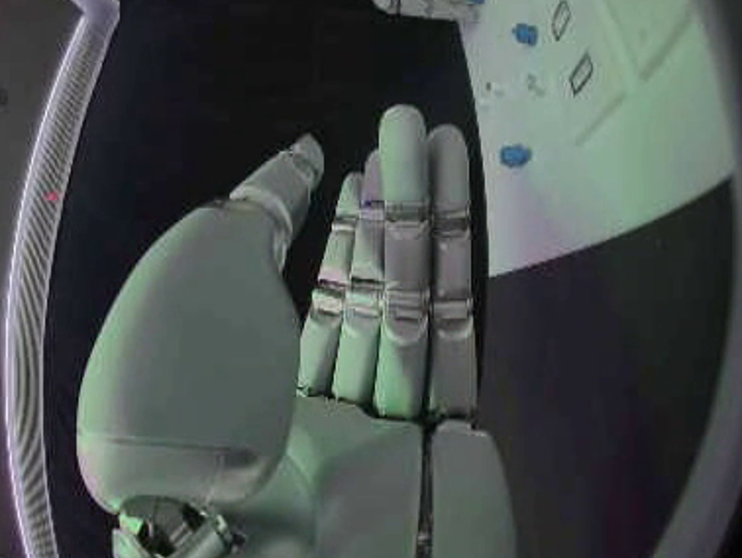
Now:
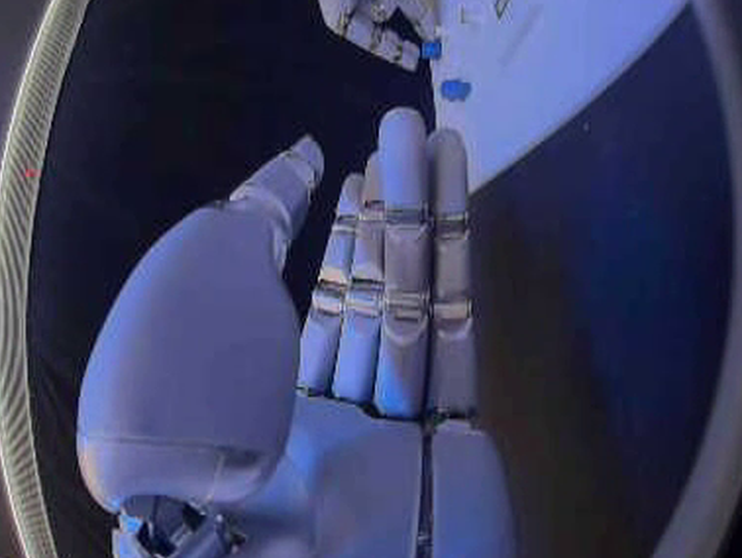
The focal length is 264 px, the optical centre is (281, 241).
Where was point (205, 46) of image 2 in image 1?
[233, 81]
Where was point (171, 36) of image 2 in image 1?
[198, 69]
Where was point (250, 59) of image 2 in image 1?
[280, 97]
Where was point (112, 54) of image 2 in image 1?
[138, 84]
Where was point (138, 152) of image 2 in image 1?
[164, 186]
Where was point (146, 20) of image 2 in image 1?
[172, 51]
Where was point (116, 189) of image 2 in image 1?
[141, 223]
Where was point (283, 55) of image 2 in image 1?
[315, 94]
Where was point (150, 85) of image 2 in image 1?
[176, 118]
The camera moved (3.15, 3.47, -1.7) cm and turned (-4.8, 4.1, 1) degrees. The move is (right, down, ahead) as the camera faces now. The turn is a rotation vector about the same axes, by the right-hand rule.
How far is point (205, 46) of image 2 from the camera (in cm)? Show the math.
Match in image 1: (233, 81)
Lens distortion: too large to triangulate
Depth ≈ 74.6 cm
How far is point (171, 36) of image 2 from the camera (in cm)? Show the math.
Match in image 1: (198, 69)
Lens distortion: too large to triangulate
Depth ≈ 80.3 cm
